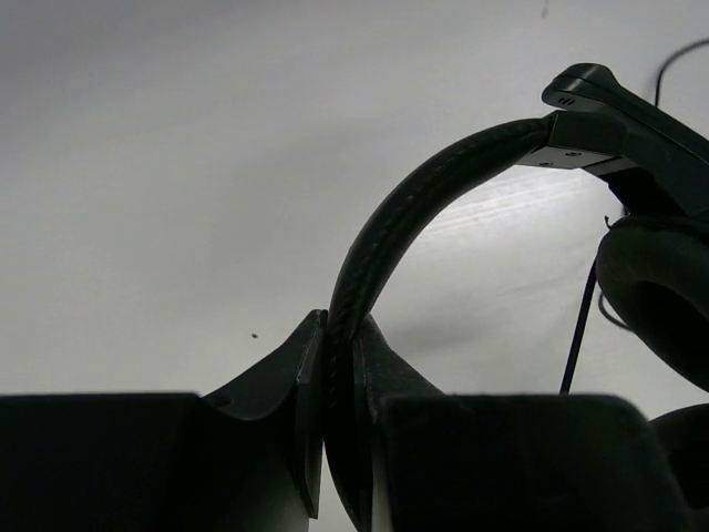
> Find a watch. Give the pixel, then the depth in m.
Not in frame.
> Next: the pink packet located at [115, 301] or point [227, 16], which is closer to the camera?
Pink packet not visible.
